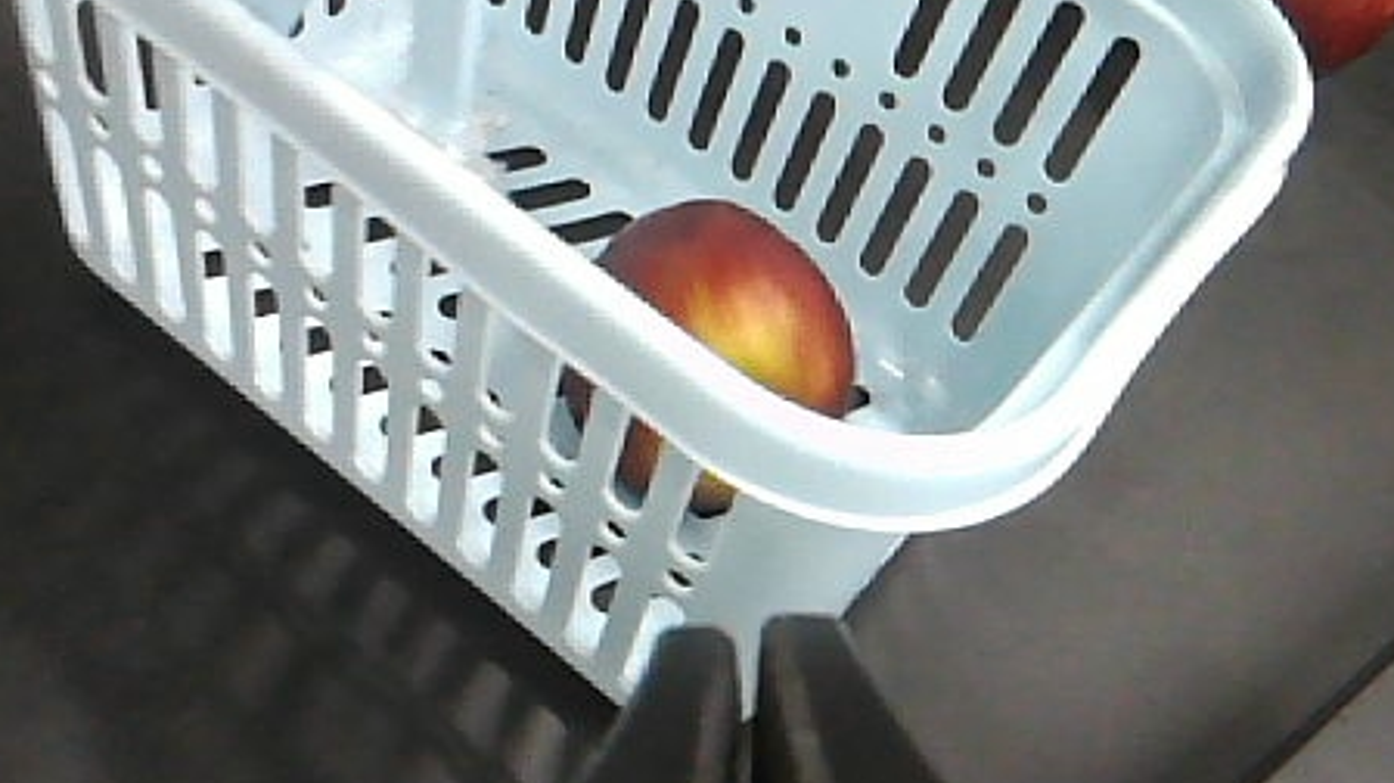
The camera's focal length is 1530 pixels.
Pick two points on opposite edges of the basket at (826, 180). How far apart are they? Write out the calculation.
True size: about 27.3 cm
Edge pixels: (54, 180), (1280, 180)
Size in the image = 1280 - 54 = 1226 px
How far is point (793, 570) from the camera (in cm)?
28.7
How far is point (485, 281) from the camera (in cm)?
25.2
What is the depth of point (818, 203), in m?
0.442
